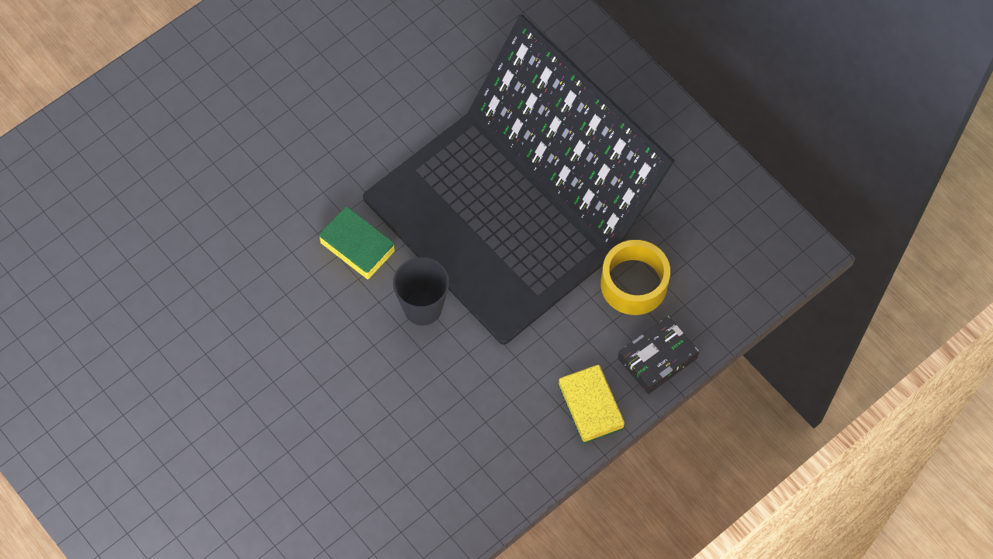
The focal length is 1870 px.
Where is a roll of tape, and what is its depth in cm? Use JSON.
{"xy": [638, 254], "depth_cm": 263.6}
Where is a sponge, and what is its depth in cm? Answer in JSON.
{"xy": [357, 242], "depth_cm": 263.2}
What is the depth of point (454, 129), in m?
2.726
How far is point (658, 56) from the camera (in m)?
3.048
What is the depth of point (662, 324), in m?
2.582
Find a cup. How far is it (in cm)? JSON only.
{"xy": [421, 289], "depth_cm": 262.5}
